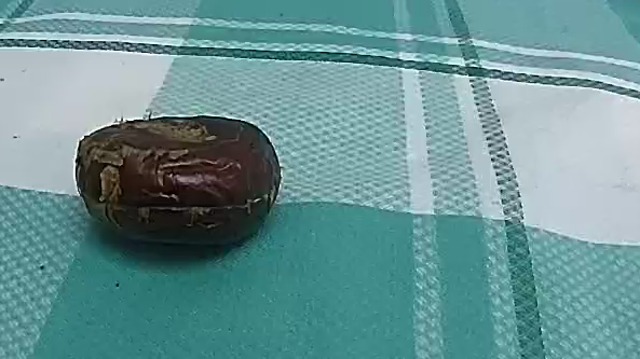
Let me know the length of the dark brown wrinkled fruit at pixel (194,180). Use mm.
42 millimeters.
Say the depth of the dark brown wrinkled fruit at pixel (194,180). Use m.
0.130 meters.
